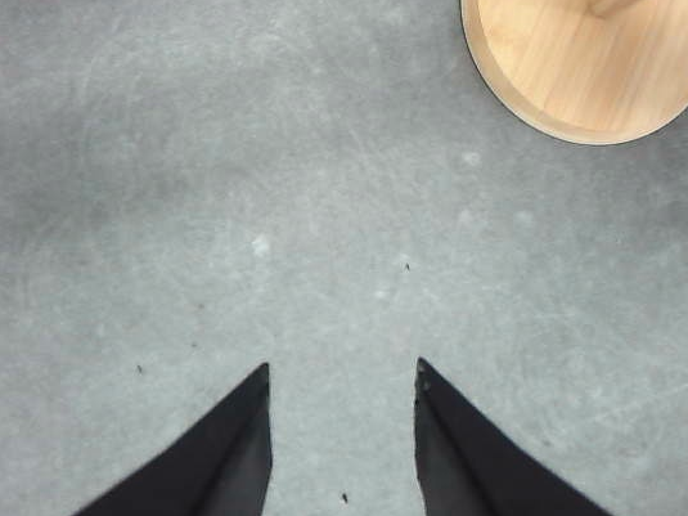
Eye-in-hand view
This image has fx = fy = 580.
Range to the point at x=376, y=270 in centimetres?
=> 31.6 centimetres
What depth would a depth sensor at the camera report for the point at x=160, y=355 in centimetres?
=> 30.1 centimetres
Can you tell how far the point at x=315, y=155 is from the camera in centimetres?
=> 31.4 centimetres
